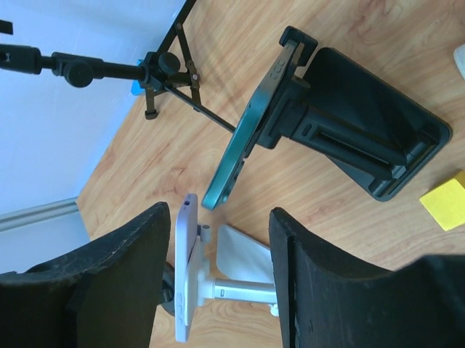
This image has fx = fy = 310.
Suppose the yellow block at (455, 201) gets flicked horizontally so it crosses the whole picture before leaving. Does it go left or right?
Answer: Left
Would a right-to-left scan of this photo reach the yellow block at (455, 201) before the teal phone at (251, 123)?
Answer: Yes
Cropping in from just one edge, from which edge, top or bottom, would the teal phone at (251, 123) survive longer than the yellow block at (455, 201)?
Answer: Bottom
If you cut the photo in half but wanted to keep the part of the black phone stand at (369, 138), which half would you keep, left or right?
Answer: Right
